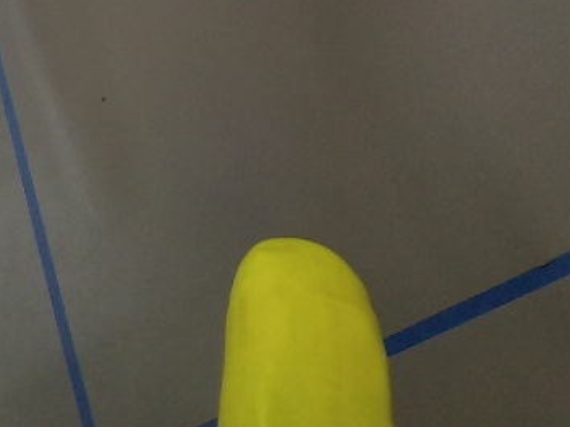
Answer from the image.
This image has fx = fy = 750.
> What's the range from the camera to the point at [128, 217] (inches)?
About 20.2 inches from the camera.
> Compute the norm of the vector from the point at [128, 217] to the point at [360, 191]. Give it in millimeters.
roughly 171 millimeters
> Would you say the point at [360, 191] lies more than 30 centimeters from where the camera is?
yes
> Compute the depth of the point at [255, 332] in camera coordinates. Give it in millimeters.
The point at [255, 332] sits about 161 millimeters away.
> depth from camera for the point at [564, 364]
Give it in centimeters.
It's 37.4 centimeters away.
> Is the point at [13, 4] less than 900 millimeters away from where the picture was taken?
yes
